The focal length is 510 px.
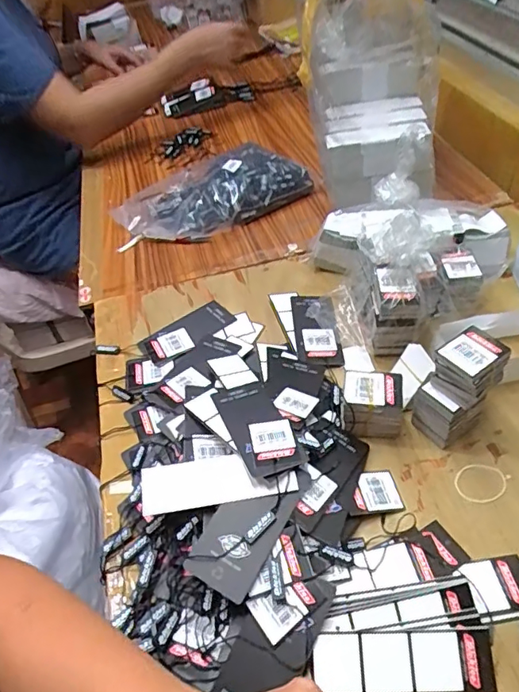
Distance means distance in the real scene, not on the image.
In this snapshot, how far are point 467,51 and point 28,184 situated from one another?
82.1cm

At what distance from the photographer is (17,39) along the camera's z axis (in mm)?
747

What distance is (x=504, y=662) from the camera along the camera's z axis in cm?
34.4

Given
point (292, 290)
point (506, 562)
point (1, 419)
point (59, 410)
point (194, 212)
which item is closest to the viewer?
point (506, 562)

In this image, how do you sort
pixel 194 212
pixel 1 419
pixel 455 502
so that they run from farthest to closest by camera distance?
pixel 1 419 → pixel 194 212 → pixel 455 502

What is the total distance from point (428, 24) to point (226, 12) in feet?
3.668

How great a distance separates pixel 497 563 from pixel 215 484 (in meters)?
0.223

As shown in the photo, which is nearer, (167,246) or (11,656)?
(11,656)

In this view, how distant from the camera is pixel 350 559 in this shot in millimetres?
378

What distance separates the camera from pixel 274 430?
0.430 meters

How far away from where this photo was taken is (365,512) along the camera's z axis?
0.416m

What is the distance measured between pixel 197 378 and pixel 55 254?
2.243 ft

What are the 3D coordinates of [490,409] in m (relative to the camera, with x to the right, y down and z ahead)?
(0.219, 0.060, 0.483)

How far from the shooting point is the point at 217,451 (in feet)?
1.421

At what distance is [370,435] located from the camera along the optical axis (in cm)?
46.8

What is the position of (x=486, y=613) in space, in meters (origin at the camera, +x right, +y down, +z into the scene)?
(0.162, 0.191, 0.362)

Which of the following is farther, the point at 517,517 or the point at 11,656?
the point at 517,517

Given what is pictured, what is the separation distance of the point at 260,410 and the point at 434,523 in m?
0.170

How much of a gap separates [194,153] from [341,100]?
345 millimetres

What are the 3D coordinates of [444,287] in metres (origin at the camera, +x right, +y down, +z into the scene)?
(0.196, -0.062, 0.537)

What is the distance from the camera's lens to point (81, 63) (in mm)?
1127

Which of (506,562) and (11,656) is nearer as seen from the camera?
(11,656)

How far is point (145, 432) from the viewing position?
49.1cm
